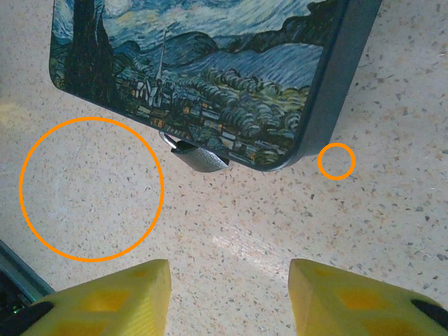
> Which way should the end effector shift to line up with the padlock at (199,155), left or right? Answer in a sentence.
To reach the padlock at (199,155), the hand has to go left.
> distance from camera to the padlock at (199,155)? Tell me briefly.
The padlock at (199,155) sits 18.3 cm from the camera.
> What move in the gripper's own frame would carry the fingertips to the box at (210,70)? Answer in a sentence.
Reaching the box at (210,70) means the fingers travel 0.8 cm to the left, 5.9 cm up and 5.3 cm forward.
